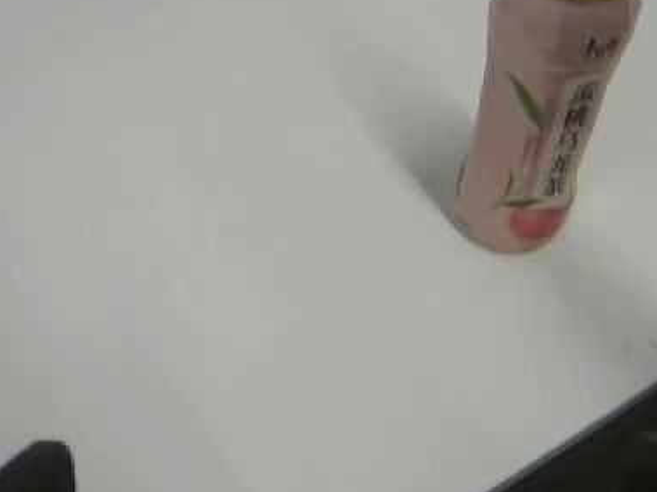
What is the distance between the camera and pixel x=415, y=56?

46.0 centimetres

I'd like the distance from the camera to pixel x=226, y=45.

47.0 centimetres

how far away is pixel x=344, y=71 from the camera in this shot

45.5 centimetres

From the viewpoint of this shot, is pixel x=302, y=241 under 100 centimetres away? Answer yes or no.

yes

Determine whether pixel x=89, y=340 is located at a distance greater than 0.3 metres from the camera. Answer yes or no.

yes

